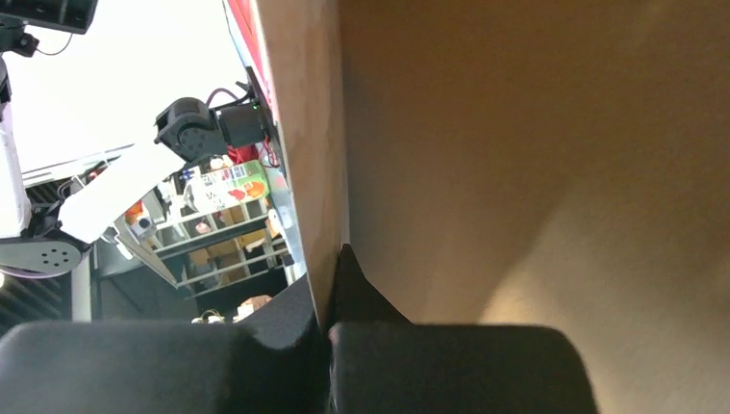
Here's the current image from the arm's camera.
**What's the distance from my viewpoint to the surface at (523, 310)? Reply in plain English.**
Maybe 0.137 m.

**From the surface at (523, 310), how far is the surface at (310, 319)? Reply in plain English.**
About 0.085 m.

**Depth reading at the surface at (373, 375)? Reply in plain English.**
I'd say 0.032 m.

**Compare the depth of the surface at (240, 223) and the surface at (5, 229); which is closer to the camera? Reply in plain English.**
That would be the surface at (5, 229).

